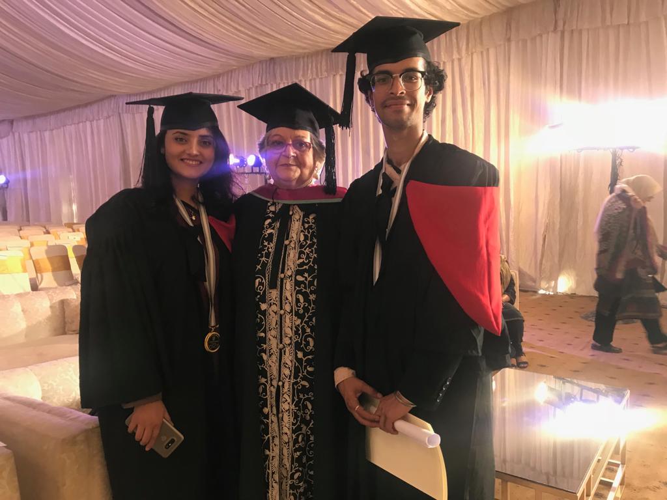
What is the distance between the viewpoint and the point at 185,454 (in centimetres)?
153

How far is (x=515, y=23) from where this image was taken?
21.1 ft

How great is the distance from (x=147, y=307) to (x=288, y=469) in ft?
2.29

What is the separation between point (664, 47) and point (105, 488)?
674 cm

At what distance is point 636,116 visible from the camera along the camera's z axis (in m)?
5.55

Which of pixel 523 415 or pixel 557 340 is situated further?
pixel 557 340

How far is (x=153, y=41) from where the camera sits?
7648 millimetres

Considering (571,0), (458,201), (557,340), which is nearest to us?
(458,201)

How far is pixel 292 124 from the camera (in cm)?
175

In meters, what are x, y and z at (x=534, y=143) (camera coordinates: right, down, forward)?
(2.65, -1.41, 6.54)

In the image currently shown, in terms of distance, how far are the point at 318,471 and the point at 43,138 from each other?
622 inches

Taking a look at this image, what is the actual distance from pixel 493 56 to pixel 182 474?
6728 millimetres

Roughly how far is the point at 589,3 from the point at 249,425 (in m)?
6.49

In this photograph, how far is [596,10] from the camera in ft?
19.4

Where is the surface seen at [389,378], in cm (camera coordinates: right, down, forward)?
(15, 34, 132)

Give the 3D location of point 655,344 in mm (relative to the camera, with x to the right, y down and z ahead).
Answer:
(2754, 810, 4234)

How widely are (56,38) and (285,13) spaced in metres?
3.94

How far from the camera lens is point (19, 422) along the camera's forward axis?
4.40 feet

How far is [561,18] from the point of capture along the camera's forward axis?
6066mm

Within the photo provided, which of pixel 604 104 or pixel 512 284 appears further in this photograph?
pixel 604 104

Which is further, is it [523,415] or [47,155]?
[47,155]

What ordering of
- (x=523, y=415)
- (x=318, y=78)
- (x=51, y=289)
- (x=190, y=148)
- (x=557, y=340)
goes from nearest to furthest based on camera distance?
(x=190, y=148), (x=523, y=415), (x=51, y=289), (x=557, y=340), (x=318, y=78)

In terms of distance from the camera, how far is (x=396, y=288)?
1.30 metres
